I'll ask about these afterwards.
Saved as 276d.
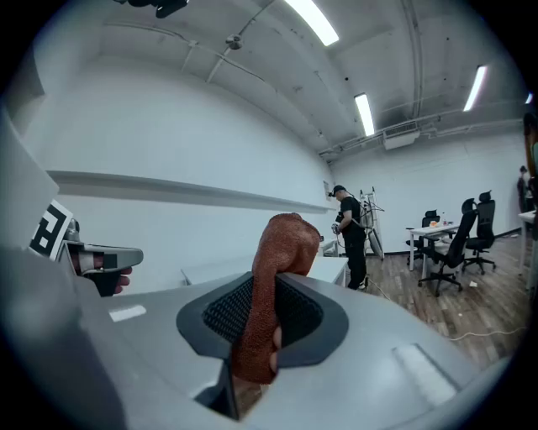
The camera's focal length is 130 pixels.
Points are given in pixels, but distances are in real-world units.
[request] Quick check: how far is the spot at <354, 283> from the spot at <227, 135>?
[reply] 2.59 m
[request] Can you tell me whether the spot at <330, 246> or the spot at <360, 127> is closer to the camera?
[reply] The spot at <330, 246>
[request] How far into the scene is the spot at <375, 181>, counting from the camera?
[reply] 2.78 m
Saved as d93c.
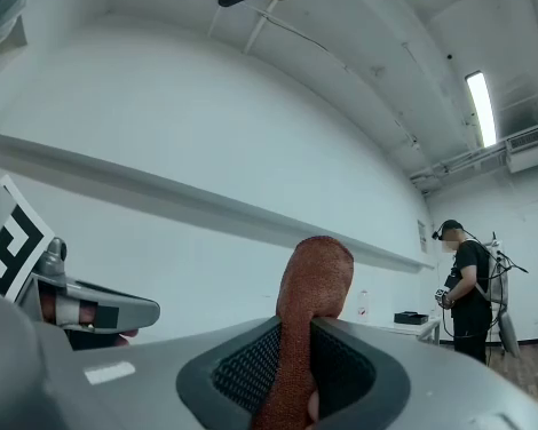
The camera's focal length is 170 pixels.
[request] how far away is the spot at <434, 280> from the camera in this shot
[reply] 2.00 m
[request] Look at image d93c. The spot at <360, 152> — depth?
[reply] 1.78 m
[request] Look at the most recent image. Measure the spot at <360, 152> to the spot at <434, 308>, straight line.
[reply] 2.83 m
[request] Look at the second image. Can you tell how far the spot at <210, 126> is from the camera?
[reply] 1.03 m
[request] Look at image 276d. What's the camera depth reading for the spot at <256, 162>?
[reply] 1.57 m
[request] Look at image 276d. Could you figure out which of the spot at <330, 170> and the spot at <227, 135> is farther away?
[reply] The spot at <330, 170>
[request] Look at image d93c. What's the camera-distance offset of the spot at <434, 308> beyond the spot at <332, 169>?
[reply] 0.40 m
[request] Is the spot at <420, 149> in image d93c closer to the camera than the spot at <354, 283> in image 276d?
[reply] No
